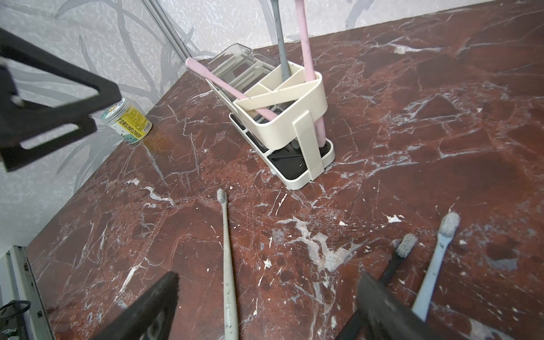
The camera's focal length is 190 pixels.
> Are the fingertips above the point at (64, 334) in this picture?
Yes.
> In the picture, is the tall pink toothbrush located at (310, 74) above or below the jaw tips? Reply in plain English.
In the picture, the tall pink toothbrush located at (310, 74) is above the jaw tips.
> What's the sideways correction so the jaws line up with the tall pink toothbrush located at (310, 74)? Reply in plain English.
The lateral shift required before the jaws line up with the tall pink toothbrush located at (310, 74) is 4.2 centimeters right.
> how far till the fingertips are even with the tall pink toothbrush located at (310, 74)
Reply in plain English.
The along-axis distance from the fingertips to the tall pink toothbrush located at (310, 74) works out to 14.4 centimeters.
